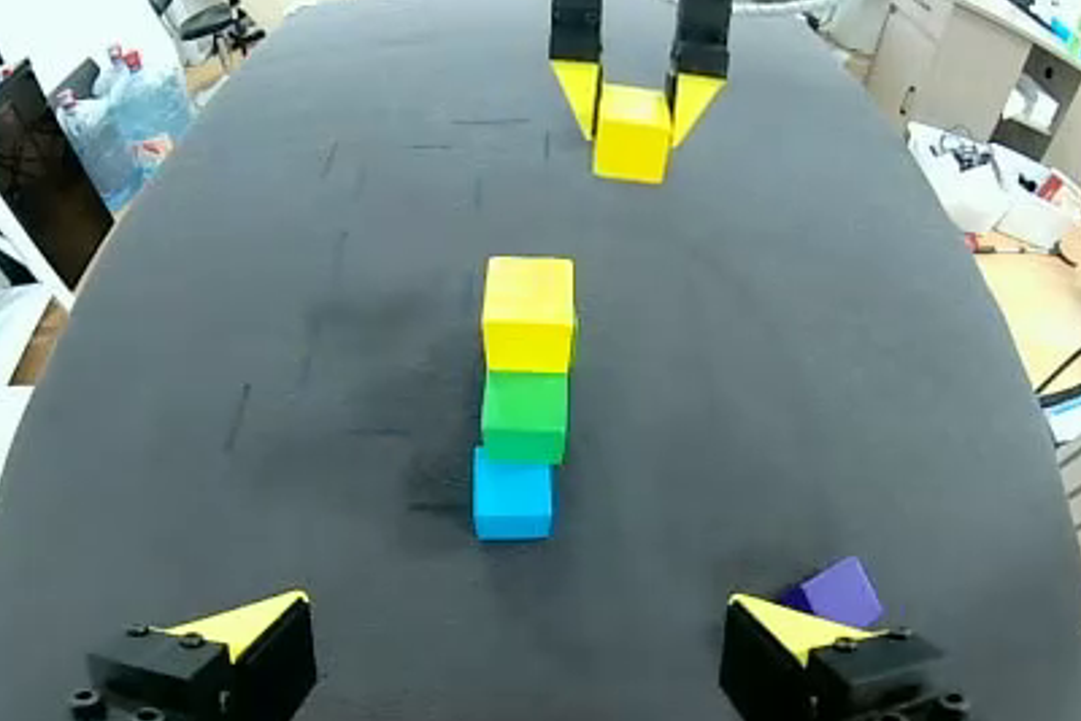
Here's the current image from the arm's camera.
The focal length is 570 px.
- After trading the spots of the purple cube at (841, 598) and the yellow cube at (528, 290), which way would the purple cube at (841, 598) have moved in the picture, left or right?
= left
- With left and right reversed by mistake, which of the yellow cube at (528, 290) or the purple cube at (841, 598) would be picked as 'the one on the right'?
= the yellow cube
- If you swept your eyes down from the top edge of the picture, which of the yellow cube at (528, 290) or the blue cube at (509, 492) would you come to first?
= the yellow cube
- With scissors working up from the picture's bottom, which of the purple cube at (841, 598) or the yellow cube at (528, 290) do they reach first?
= the purple cube
